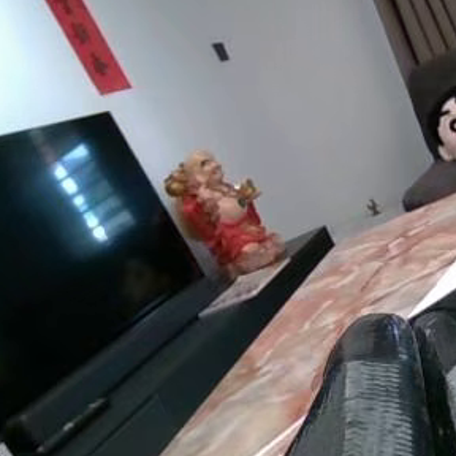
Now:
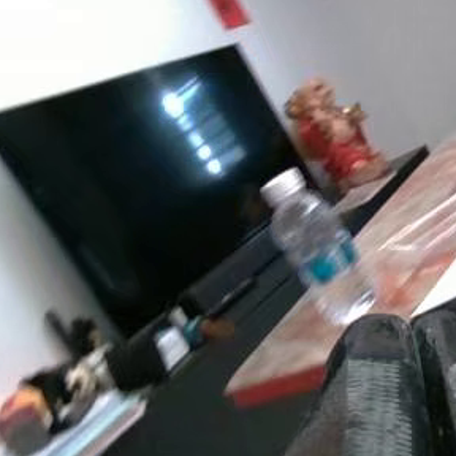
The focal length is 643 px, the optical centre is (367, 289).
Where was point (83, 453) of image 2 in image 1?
out of view
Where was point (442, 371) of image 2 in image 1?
on the gripper
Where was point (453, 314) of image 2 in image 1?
on the gripper
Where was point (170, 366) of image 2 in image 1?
out of view
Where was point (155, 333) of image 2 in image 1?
out of view
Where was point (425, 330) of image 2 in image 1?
on the gripper
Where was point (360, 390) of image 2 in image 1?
on the gripper
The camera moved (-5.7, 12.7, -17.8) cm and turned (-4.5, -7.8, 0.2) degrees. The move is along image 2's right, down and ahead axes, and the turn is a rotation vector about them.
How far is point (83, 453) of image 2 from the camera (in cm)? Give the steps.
Match in image 1: out of view, so can't triangulate
Depth ≈ 100.2 cm
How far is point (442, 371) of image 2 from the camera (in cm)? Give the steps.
Match in image 1: it moves with the camera, so can't triangulate
Depth ≈ 7.4 cm
